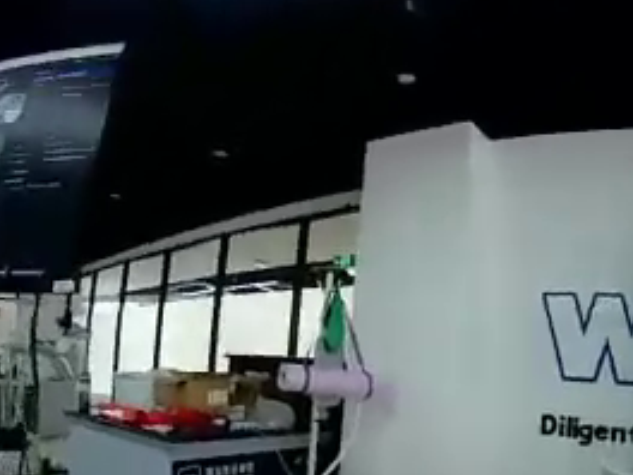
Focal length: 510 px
[request] Would you say the spot at (245, 344) lies more than 9 m from where the camera is?
[reply] no
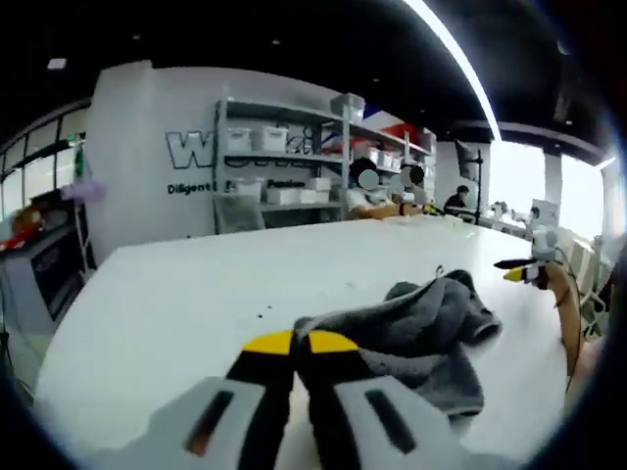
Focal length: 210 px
[request] Would you say the spot at (228, 123) lies more than 4.4 m from where the camera is?
[reply] no
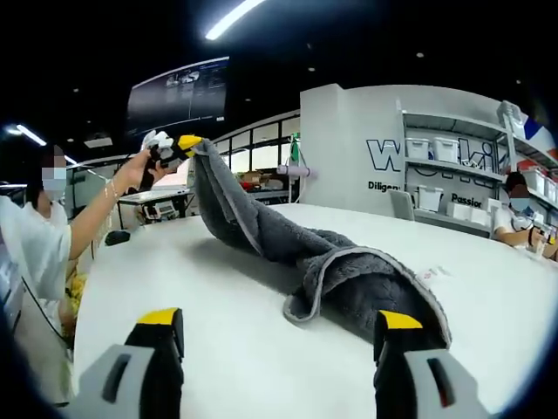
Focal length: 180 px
[request] Would you say the spot at (275, 301) lies more than 0.5 m from where the camera is?
[reply] no
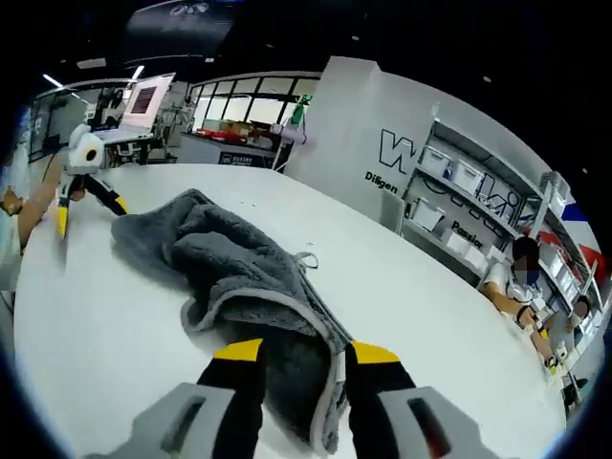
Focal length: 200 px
[request] Would you say the spot at (349, 210) lies more than 1.7 m from where the camera is?
[reply] no
